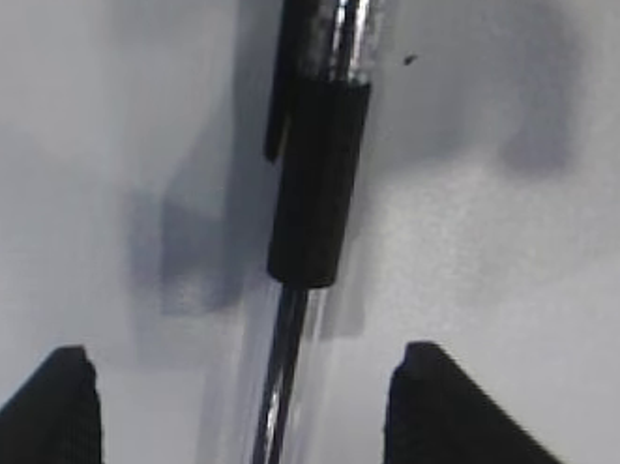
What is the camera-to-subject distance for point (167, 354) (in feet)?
0.47

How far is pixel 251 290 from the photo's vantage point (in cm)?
14.2

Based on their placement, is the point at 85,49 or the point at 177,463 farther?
the point at 177,463

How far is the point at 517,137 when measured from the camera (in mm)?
136

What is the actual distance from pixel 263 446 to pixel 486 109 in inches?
2.53

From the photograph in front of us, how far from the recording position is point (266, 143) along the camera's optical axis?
0.436 ft

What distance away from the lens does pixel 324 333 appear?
0.477 ft

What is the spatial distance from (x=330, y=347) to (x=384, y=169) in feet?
0.10

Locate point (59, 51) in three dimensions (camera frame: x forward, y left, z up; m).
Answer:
(0.126, 0.035, 0.025)

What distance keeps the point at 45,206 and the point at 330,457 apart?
6.2cm

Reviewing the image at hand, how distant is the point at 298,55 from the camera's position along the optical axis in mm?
128

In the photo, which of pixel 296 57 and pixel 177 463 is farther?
pixel 177 463

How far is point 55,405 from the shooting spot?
0.10 m

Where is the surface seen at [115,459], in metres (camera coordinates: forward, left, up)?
(0.151, 0.032, -0.037)

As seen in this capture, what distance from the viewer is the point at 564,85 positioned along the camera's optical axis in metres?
0.13

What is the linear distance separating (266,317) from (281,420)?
0.059 feet

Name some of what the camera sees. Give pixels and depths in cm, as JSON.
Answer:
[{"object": "pen", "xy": [317, 197], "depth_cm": 13.2}]
